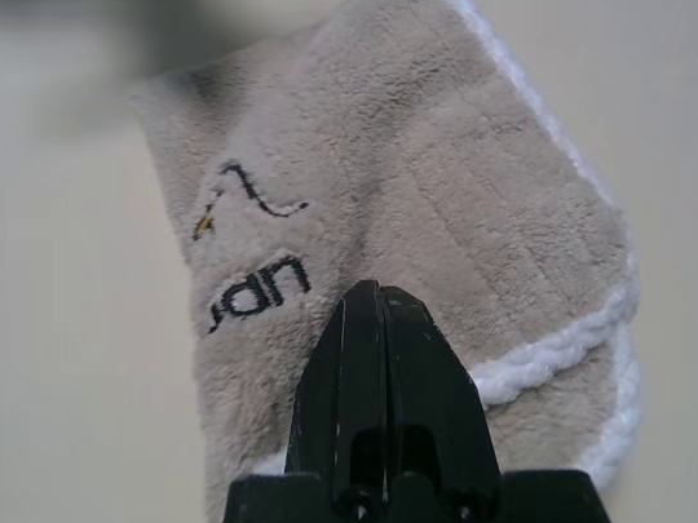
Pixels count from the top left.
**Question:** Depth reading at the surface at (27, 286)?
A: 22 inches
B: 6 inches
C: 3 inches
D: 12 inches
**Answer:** B: 6 inches

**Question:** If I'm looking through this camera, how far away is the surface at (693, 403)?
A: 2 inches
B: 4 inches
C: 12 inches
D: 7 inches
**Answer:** D: 7 inches

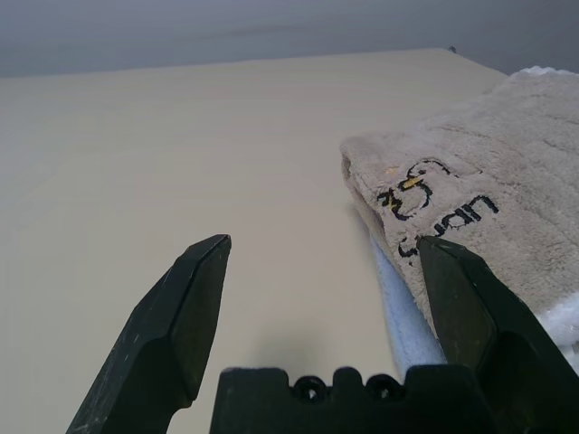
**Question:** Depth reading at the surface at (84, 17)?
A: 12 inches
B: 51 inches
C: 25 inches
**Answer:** C: 25 inches

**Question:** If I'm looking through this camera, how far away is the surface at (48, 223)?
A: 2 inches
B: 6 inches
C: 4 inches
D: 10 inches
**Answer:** D: 10 inches

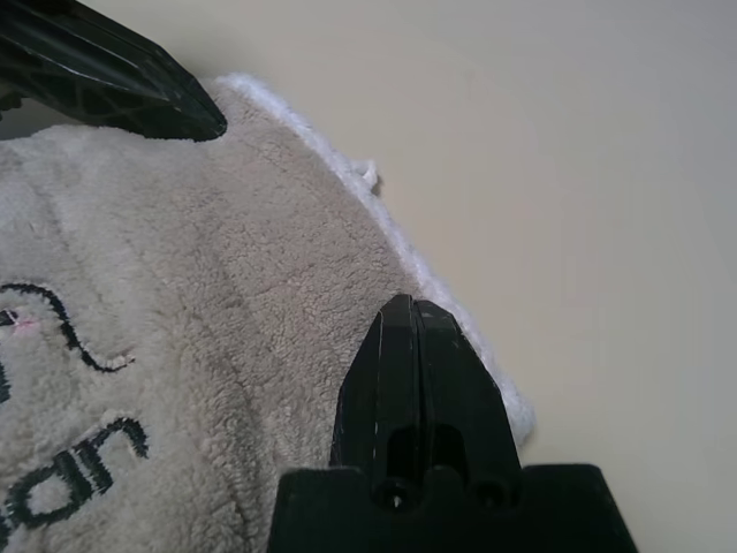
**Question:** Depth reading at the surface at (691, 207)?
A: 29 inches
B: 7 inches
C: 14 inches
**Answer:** B: 7 inches

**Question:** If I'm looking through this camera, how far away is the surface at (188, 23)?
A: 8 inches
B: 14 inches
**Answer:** A: 8 inches

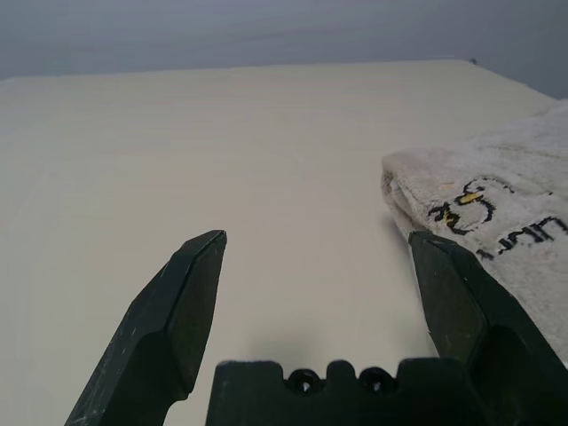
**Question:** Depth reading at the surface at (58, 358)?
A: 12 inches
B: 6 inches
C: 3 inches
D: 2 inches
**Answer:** B: 6 inches

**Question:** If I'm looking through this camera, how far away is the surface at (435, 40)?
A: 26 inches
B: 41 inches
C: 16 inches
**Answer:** A: 26 inches

